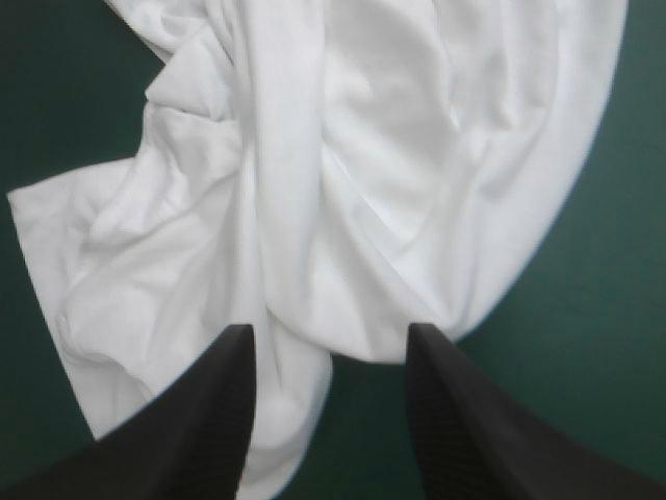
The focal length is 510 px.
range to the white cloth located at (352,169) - 265 mm.
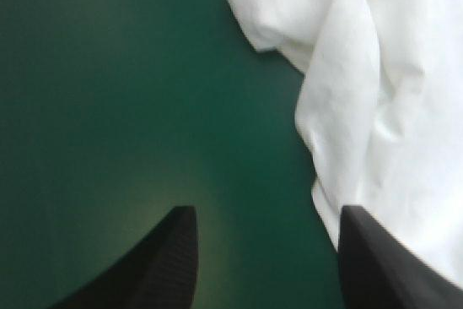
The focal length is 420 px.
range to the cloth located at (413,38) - 204 mm.
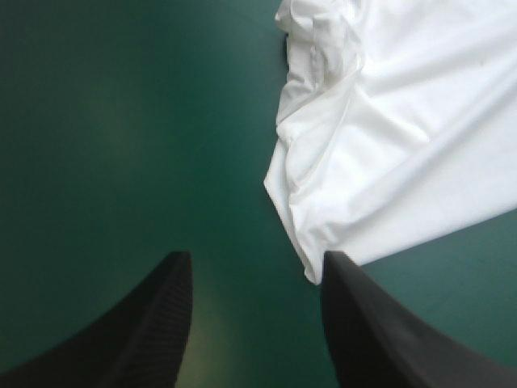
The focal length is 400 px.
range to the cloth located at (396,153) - 360 mm.
